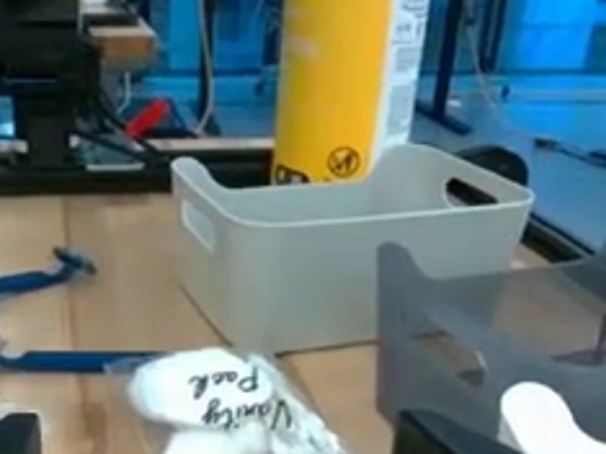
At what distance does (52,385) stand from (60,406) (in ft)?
0.063

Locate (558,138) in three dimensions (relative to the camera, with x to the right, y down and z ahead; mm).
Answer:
(1323, -455, 4845)

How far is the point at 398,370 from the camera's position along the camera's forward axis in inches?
16.06

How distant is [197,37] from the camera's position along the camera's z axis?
4933 mm

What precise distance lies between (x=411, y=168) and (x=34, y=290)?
277mm

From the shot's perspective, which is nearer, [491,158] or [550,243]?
[550,243]

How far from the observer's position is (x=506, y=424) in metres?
0.287

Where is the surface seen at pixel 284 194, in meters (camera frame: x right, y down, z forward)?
(-0.015, -0.021, 0.591)

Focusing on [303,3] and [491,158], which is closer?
[303,3]

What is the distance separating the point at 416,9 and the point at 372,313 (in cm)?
25.9

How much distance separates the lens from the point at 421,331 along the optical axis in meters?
0.385

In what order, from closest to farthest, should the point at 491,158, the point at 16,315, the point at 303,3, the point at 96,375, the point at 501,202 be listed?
1. the point at 96,375
2. the point at 16,315
3. the point at 501,202
4. the point at 303,3
5. the point at 491,158

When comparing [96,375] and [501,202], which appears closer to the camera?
[96,375]

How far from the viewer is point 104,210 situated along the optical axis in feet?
2.281

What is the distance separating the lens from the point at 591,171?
4.312m

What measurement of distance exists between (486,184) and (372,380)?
17.0 cm

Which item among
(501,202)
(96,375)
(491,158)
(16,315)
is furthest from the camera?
(491,158)

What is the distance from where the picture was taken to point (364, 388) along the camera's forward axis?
45.5cm

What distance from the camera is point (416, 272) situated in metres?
0.410

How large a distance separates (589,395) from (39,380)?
0.263 meters

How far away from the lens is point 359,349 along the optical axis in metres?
0.494

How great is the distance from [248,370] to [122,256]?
0.222 meters

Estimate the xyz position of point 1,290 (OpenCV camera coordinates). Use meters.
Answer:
(-0.192, 0.039, 0.513)
